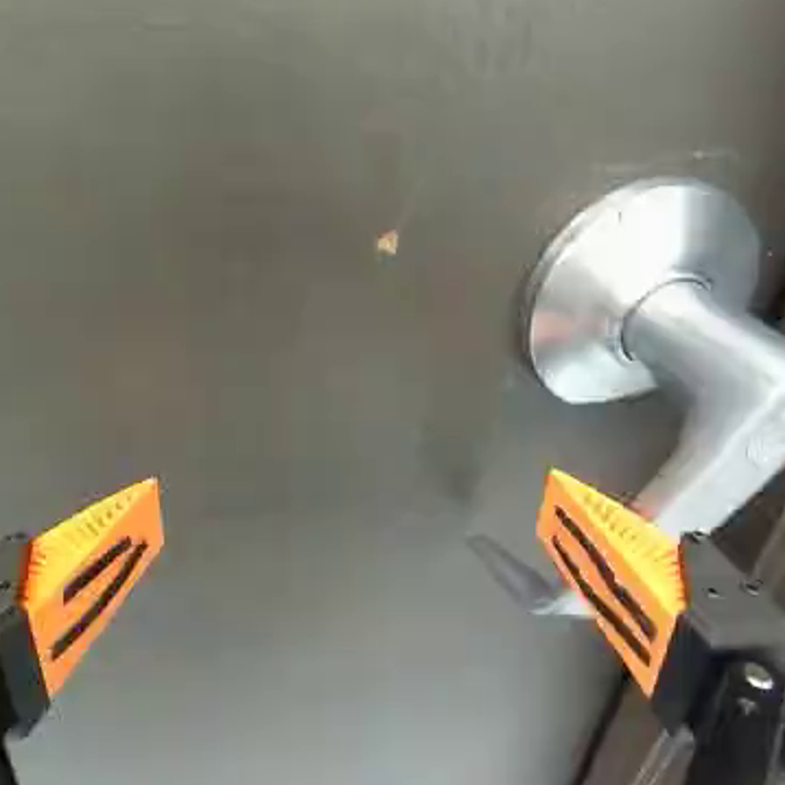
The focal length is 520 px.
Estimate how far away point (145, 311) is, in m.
0.174
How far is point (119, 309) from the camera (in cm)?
17.2
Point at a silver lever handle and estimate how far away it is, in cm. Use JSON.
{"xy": [643, 287], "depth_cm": 17.5}
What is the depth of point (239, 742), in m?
0.307
